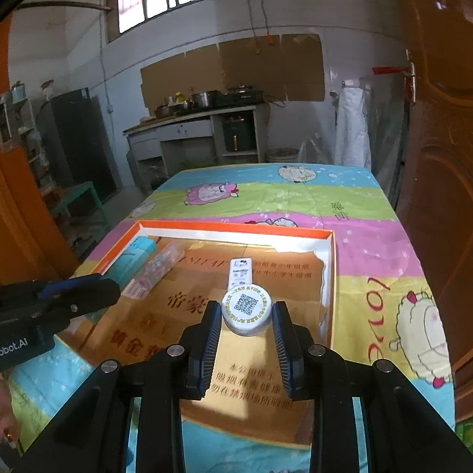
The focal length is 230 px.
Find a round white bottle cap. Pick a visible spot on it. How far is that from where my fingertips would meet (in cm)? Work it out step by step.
Where the fingertips would meet: at (250, 311), depth ≈ 12.9 cm
Round white bottle cap: at (247, 306), depth ≈ 12.2 cm
Ahead = object depth − fingertip depth = 12.2 − 12.9 = -0.7 cm
Right of the fingertips ≈ -0.2 cm
Down from the fingertips ≈ -0.5 cm
Straight-line distance = √(ahead² + right² + down²) = √((-0.7)² + (-0.2)² + (-0.5)²) = 0.9 cm
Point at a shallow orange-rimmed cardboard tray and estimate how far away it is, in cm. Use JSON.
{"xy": [245, 401], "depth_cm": 15.2}
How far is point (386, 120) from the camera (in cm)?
108.8
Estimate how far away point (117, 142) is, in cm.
219.3
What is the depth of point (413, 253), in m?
0.255
